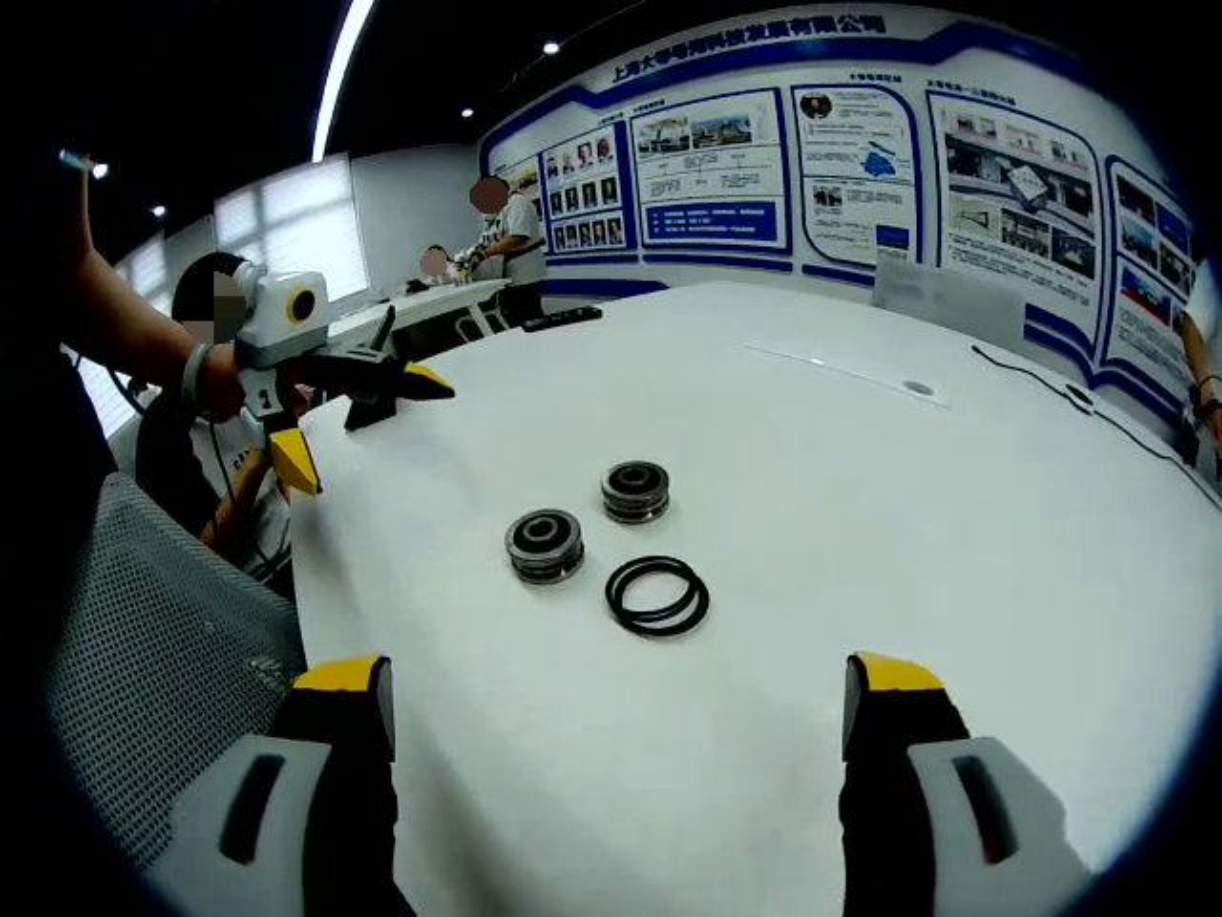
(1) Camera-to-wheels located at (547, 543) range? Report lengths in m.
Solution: That's 0.202 metres.
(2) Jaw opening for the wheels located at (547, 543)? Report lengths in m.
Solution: About 0.039 metres.
